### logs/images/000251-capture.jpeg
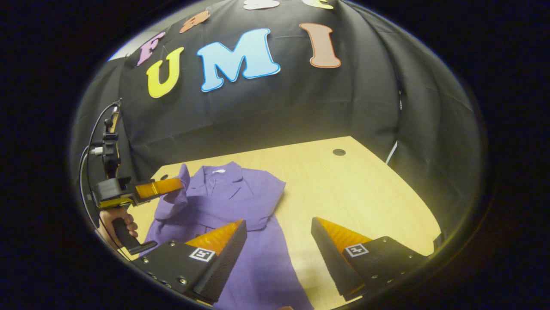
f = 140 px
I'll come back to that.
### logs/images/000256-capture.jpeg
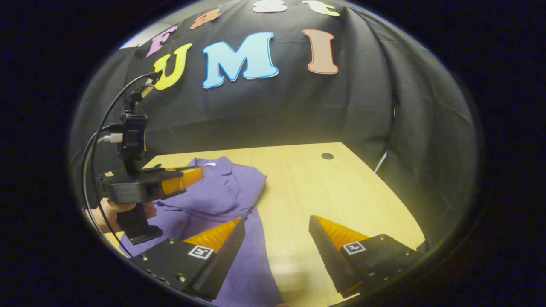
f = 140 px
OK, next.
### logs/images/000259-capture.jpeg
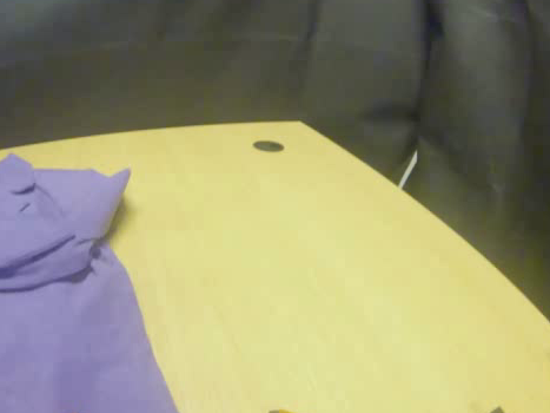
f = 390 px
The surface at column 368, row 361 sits 29cm from the camera.
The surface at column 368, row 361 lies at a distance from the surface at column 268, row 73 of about 64cm.
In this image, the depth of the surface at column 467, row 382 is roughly 27cm.
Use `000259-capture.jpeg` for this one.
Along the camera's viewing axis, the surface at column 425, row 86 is 76cm out.
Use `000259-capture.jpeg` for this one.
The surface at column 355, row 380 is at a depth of 27cm.
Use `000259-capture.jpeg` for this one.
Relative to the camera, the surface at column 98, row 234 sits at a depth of 34cm.
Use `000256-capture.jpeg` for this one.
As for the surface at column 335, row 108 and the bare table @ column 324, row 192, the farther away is the surface at column 335, row 108.
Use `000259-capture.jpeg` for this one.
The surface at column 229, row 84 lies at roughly 72cm from the camera.
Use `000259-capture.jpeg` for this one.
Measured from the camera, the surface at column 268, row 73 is 74cm away.
